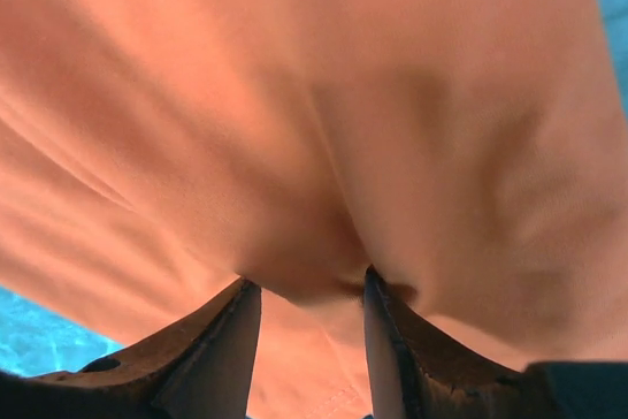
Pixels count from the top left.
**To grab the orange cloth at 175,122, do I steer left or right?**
left

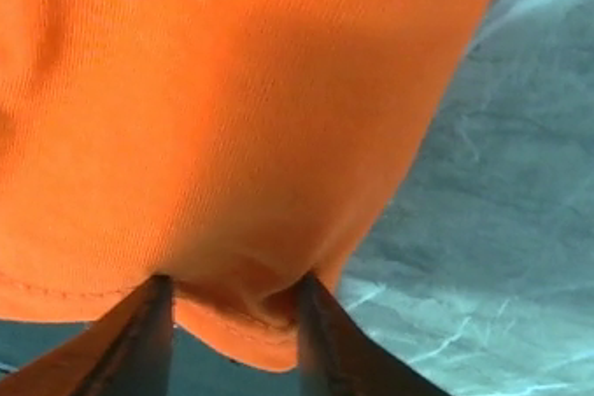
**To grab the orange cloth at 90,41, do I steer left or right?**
left

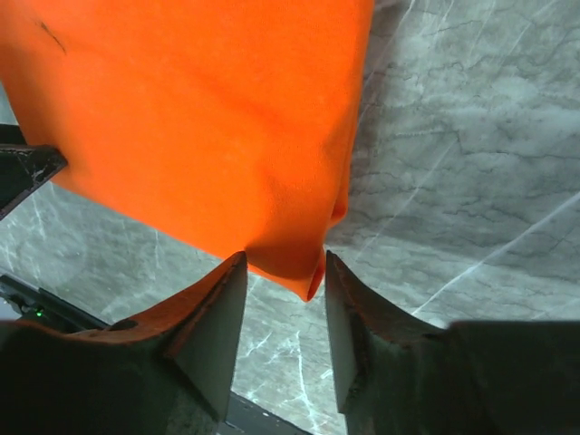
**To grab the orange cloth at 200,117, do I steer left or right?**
left

